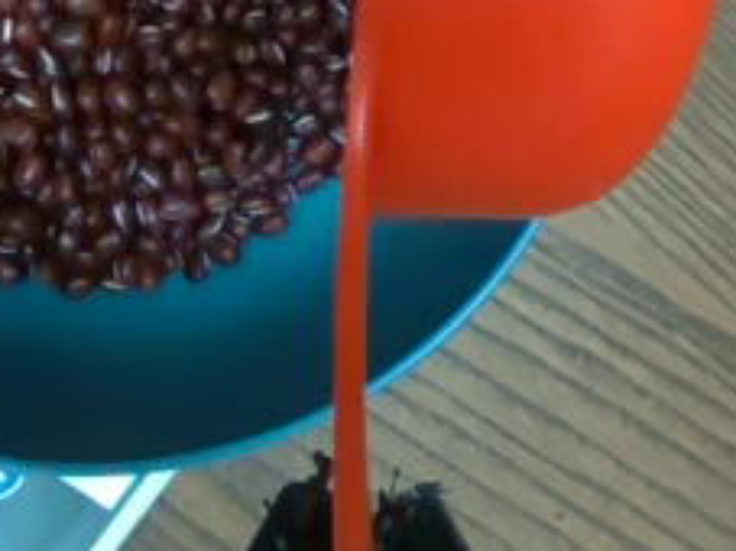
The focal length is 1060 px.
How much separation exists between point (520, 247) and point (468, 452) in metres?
0.125

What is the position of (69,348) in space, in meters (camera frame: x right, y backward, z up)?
(-0.057, -0.204, -0.013)

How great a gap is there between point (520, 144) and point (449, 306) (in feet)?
0.259

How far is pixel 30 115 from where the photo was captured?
0.668ft

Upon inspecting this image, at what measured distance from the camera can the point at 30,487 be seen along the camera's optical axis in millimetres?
246

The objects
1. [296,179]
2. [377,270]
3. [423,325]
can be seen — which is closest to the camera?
[423,325]

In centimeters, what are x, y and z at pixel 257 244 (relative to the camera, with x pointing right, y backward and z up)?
(-2.4, -22.8, 0.7)

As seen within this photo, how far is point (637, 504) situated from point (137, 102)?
0.183 meters

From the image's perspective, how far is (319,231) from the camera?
0.744 feet

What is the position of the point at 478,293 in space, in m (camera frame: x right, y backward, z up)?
(0.018, -0.176, -0.003)

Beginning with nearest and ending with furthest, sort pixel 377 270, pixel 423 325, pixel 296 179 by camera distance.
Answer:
pixel 423 325, pixel 377 270, pixel 296 179

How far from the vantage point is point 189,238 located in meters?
0.222

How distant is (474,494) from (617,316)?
0.063 meters

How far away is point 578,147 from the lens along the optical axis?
0.102 m

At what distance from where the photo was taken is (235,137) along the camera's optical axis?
21.8 cm

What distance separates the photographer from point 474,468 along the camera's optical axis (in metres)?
0.291

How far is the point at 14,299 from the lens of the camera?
0.208 m

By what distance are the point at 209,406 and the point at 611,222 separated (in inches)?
5.92

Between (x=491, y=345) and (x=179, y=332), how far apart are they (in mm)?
104

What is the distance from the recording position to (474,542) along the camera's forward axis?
0.293m

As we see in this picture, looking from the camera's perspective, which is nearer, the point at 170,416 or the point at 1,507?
the point at 170,416

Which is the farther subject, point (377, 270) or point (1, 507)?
point (1, 507)

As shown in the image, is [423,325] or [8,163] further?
[8,163]
